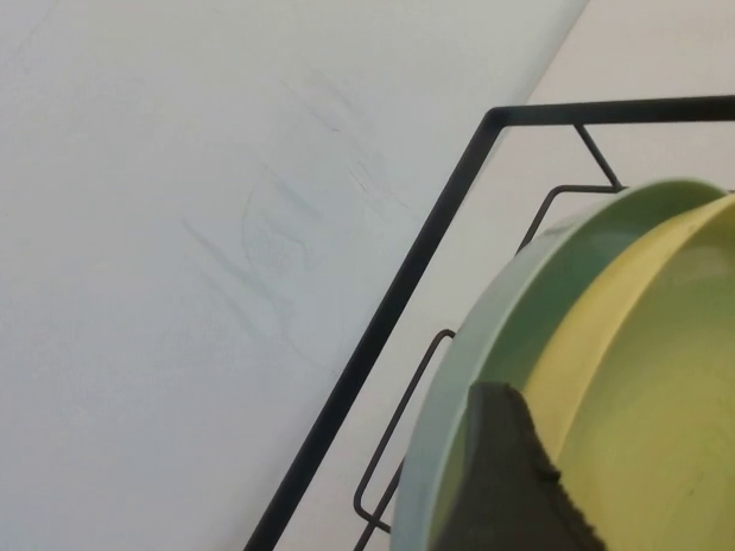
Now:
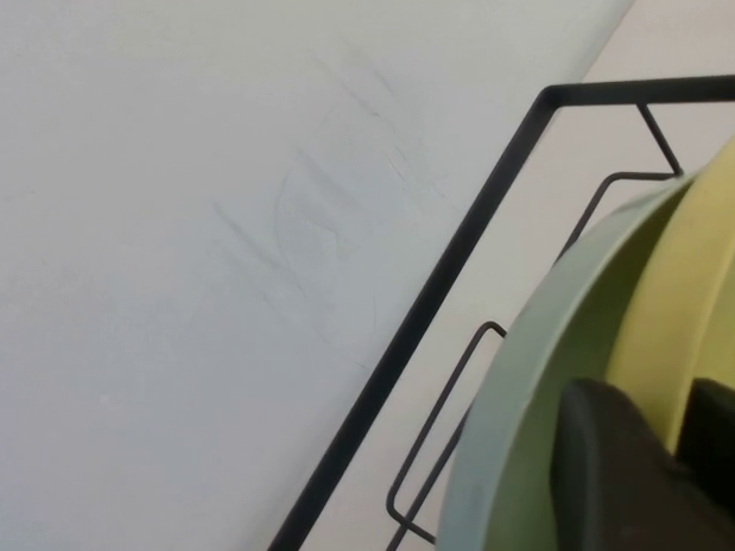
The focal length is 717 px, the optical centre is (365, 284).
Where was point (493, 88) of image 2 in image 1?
[447, 104]
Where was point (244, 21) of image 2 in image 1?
[208, 47]
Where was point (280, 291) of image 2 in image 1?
[250, 302]
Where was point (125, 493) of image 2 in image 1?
[104, 500]
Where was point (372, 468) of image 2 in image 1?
[342, 468]
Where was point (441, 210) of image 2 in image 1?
[401, 221]
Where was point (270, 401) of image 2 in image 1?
[242, 408]
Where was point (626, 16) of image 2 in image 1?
[571, 32]
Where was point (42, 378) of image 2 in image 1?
[20, 392]
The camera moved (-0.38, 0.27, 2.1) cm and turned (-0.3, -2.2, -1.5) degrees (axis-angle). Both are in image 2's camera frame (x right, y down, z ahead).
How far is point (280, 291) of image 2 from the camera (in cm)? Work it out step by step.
Same point in image 1: (250, 302)
Lens distortion: small
Without the rotation = (250, 302) rotated by (0.3, 2.2, 1.5) degrees = (278, 296)
Disparity in y = 296 - 291 = 5 px, too small to triangulate
Depth by eye ≈ 40.2 cm
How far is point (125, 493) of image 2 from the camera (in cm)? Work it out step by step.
Same point in image 1: (104, 500)
Lens distortion: small
Without the rotation = (104, 500) rotated by (0.3, 2.2, 1.5) degrees = (130, 487)
Disparity in y = 487 - 493 = -6 px, too small to triangulate
Depth by eye ≈ 38.3 cm
